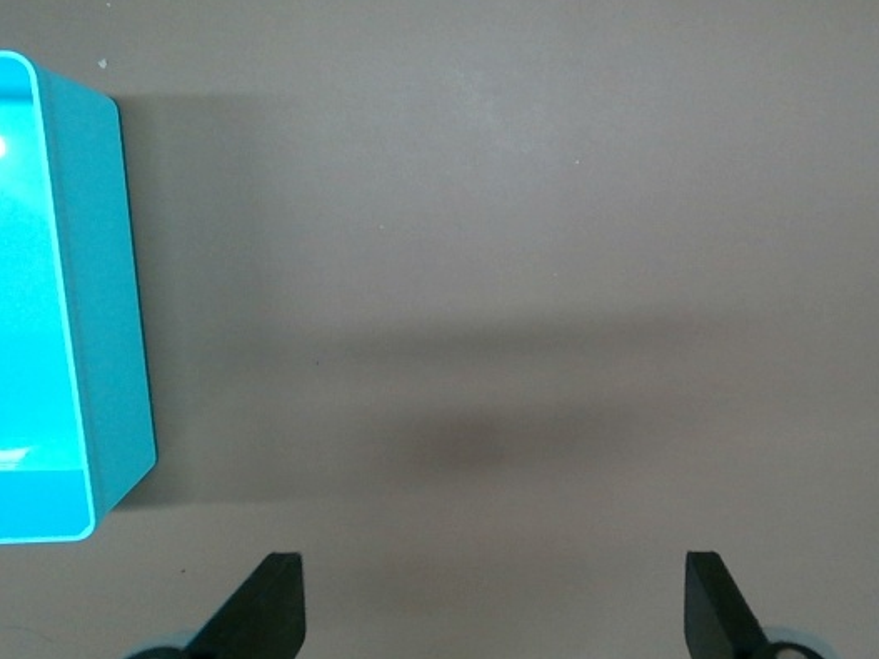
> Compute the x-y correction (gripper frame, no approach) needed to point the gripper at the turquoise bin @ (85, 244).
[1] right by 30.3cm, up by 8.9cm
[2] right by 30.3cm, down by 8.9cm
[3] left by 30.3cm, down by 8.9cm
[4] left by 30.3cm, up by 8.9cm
4
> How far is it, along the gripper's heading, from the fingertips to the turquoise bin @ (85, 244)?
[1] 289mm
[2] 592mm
1
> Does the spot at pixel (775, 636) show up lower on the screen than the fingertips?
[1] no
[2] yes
2
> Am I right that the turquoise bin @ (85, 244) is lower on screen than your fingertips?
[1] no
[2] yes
1
